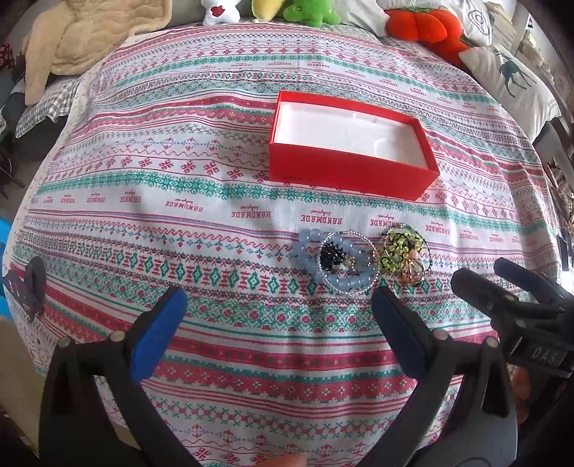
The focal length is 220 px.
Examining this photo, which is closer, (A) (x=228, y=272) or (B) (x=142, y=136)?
(A) (x=228, y=272)

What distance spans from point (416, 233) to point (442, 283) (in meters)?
0.064

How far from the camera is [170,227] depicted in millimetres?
197

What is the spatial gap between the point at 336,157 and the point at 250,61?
0.301 m

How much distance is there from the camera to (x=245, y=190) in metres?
0.219

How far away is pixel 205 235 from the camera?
0.647 feet

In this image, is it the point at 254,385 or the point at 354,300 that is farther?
the point at 354,300

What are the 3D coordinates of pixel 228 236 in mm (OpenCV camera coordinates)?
(-45, 9, 201)

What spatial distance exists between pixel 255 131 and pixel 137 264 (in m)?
0.207

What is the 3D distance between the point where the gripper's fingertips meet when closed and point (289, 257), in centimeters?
6.9

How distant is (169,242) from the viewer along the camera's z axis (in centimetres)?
19.3

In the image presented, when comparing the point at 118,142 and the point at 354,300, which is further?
the point at 118,142

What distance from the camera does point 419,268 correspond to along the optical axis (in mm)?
191

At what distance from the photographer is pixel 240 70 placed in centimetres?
29.5

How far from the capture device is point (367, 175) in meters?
0.202

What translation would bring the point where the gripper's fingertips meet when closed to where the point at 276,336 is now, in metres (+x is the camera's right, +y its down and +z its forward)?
(-0.001, 0.052, 0.029)

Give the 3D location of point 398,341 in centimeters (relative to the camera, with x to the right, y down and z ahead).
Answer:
(5.1, 4.8, 7.4)

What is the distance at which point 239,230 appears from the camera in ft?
0.680

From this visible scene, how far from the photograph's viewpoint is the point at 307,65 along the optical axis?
1.032 feet

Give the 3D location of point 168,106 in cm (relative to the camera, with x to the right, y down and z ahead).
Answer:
(-16.3, -17.8, 26.6)

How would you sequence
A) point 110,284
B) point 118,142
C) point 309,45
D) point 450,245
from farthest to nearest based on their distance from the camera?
point 309,45
point 118,142
point 450,245
point 110,284

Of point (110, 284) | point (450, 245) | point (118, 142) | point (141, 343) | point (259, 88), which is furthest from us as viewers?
point (259, 88)

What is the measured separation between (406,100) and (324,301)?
1.254ft

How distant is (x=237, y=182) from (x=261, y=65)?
25.9 centimetres

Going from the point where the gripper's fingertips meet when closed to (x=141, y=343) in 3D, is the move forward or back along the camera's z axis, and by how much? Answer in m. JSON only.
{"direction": "back", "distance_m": 0.070}

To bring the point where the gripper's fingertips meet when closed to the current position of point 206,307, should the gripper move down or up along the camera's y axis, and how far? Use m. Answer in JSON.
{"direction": "down", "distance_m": 0.033}

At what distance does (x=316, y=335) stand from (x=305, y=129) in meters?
0.197
